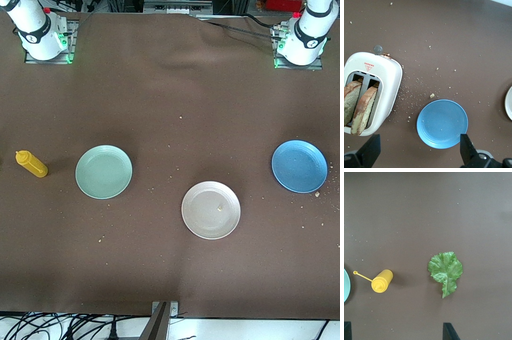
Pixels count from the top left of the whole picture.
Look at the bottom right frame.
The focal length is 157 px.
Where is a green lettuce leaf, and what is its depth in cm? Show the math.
Pixel: (445, 271)
Edges: (437, 254), (456, 289)
Size in the image = √((456 - 437)² + (289 - 254)²) = 40 px
Real size ≈ 14.6 cm
Depth = focal length × real size / size in the image = 157 × 14.6 / 40 = 57.3 cm
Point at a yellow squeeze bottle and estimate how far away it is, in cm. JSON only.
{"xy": [382, 280], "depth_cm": 44.0}
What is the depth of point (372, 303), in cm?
60.6
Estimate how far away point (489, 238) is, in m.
0.55
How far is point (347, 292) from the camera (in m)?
0.58
